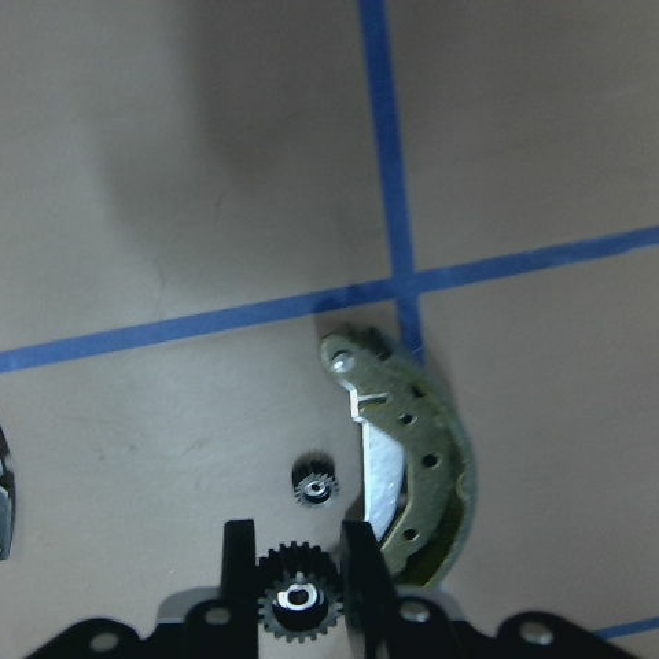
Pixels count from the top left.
Prompt: How wide does the olive-rimmed brake shoe measure? [cm] Return JSON.
Response: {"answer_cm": 4.6}

Prompt: Which is nearest the camera out of the olive-rimmed brake shoe and the small black bearing gear? Return JSON.
Response: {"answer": "small black bearing gear"}

